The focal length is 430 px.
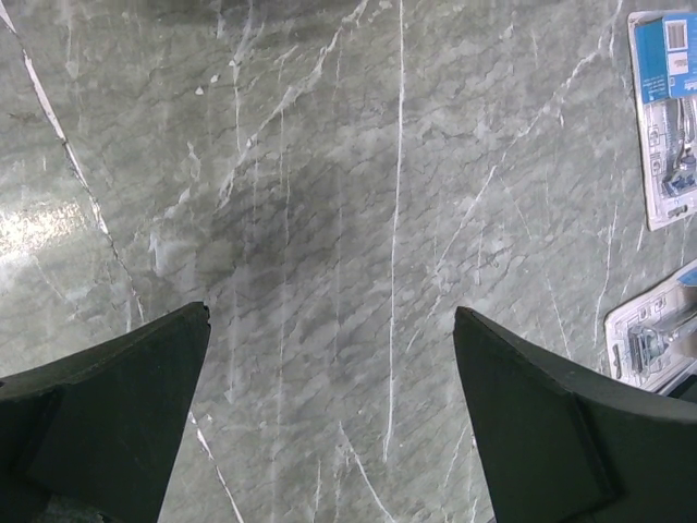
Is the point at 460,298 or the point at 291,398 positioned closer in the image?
the point at 291,398

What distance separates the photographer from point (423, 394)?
0.302 meters

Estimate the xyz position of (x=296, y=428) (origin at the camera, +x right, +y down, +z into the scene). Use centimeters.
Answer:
(-3.1, 10.1, 26.1)

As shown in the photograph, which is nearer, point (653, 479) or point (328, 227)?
point (653, 479)

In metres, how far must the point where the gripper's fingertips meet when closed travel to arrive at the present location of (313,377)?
0.127

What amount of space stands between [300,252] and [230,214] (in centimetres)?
4.6

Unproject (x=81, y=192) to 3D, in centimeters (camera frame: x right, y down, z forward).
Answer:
(-12.8, -3.5, 20.3)

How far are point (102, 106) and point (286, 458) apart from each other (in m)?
0.219

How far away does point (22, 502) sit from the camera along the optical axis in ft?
0.224

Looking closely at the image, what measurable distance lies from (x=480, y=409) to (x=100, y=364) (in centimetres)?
9.6

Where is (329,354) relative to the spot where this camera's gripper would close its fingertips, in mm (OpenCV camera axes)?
(-5, 39, 118)

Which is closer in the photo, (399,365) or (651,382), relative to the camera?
(399,365)

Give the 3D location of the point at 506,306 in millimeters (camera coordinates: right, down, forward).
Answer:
(124, 33, 331)

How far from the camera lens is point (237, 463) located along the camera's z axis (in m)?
0.247

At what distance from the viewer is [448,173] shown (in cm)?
29.8

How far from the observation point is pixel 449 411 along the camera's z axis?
0.313m

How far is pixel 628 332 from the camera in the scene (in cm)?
39.9

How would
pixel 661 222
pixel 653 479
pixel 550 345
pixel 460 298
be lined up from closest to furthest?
pixel 653 479 < pixel 460 298 < pixel 550 345 < pixel 661 222

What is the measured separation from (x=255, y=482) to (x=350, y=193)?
7.20 inches

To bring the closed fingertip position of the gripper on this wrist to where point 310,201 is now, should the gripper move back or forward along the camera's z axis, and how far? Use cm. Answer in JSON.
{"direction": "forward", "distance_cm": 10.5}

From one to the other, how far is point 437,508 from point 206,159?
291mm

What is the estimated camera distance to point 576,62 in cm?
34.7

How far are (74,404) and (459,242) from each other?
0.874ft

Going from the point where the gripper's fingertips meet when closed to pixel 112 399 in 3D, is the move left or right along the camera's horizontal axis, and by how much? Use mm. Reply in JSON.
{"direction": "left", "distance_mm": 43}

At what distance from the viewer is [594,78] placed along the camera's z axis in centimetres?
35.7

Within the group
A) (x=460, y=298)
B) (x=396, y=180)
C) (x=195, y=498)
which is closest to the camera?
(x=195, y=498)

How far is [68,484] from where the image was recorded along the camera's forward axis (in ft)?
0.248
